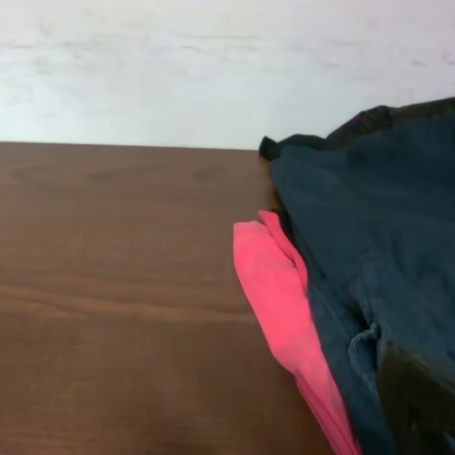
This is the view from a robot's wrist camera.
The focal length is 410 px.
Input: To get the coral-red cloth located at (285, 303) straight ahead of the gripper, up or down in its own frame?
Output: down
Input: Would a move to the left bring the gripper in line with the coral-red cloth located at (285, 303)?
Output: no
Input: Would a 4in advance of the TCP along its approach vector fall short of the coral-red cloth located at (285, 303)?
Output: yes
